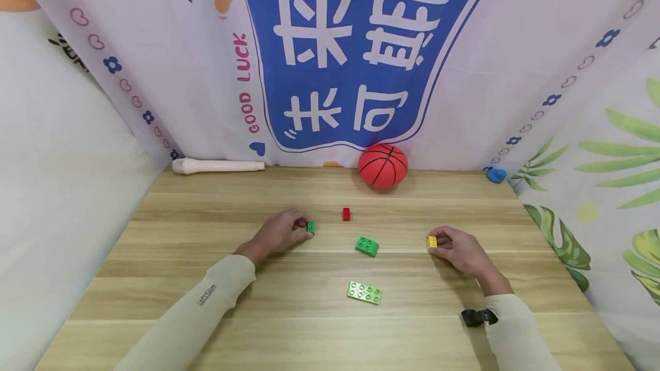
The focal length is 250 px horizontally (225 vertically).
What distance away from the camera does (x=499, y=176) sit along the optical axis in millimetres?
729

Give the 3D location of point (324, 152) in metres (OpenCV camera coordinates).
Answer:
(-0.036, -0.105, 0.690)

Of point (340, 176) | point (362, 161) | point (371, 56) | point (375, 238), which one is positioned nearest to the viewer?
point (371, 56)

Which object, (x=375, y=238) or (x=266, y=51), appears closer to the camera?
(x=266, y=51)

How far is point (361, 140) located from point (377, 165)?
0.096 metres

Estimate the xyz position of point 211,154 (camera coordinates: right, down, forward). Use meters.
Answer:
(-0.354, -0.098, 0.695)

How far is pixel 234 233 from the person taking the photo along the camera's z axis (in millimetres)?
565

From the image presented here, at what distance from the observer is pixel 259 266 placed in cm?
51.9

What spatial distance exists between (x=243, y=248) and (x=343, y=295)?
21.7 centimetres

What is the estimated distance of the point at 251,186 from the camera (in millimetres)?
652

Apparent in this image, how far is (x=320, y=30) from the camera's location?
40.1 cm

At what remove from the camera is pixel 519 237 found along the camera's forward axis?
614 mm

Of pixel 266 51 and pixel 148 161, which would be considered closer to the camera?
pixel 266 51

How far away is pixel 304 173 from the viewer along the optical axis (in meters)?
0.717

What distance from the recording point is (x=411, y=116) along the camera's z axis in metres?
0.612

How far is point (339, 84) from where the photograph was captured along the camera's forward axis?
1.700ft

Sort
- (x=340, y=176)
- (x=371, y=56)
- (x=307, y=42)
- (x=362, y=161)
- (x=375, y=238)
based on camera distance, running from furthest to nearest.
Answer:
(x=340, y=176) → (x=362, y=161) → (x=375, y=238) → (x=371, y=56) → (x=307, y=42)

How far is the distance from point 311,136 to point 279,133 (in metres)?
0.079

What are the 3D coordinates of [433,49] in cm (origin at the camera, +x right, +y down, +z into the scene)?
(18.5, -29.4, 48.0)

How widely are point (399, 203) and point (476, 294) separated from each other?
0.277 meters

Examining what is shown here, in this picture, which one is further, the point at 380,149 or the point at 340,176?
the point at 340,176

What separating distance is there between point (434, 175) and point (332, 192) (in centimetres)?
32.8

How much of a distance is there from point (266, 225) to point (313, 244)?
11.9 cm
